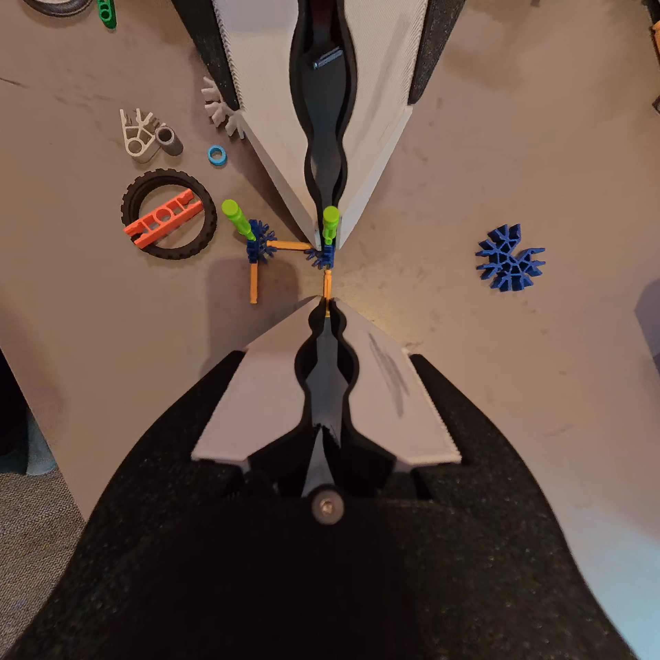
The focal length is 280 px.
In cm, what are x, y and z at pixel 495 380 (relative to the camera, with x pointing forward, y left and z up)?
(16.3, -9.7, -3.0)

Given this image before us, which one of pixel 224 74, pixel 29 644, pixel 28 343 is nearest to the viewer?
pixel 29 644

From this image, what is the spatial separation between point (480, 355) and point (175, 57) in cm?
23.2

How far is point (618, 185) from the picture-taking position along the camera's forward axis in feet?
0.544

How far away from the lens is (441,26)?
83 mm

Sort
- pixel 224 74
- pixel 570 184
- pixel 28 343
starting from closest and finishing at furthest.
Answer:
pixel 224 74
pixel 28 343
pixel 570 184

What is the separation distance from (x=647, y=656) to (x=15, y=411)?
494 mm

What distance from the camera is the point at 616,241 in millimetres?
167

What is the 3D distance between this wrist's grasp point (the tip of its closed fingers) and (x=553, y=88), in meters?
0.181

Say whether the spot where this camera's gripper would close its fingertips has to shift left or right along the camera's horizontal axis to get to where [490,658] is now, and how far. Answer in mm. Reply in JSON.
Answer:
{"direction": "right", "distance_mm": 21}

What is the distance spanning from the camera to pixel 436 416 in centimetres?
7.4

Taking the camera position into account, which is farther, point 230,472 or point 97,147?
point 97,147

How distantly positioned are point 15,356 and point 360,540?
0.631 ft

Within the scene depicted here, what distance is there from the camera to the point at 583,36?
0.531 feet

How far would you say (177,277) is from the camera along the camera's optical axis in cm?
14.8

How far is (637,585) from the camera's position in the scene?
0.172 metres

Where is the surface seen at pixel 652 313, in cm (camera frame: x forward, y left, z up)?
(16.9, -19.7, 1.0)

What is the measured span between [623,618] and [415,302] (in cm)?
23.6

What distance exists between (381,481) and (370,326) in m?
0.057

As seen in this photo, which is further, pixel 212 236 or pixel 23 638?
pixel 212 236

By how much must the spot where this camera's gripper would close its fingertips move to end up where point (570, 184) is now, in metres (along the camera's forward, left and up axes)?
(0.011, -0.142, 0.071)

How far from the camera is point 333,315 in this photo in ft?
0.414

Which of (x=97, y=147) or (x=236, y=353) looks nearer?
(x=236, y=353)

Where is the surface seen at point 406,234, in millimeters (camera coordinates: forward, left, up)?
(157, -44, 54)

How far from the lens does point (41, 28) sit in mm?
139

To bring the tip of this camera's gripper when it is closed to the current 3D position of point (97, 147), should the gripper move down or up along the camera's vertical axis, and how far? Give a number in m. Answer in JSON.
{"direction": "up", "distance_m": 0.079}

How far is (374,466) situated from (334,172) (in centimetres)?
14.7
